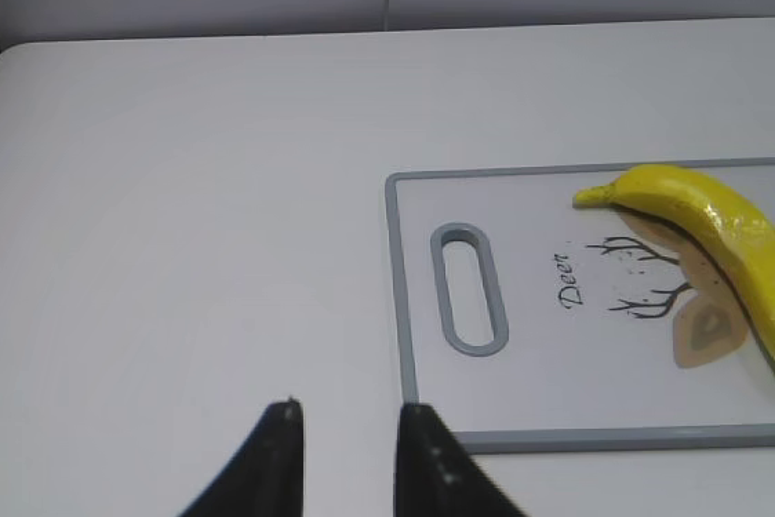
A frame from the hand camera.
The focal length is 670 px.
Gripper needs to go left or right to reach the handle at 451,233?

right

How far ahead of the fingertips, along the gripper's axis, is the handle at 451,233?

35.2 cm

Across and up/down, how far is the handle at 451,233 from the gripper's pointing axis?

right 7.6 cm, down 6.5 cm

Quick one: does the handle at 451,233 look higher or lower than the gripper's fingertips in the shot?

higher

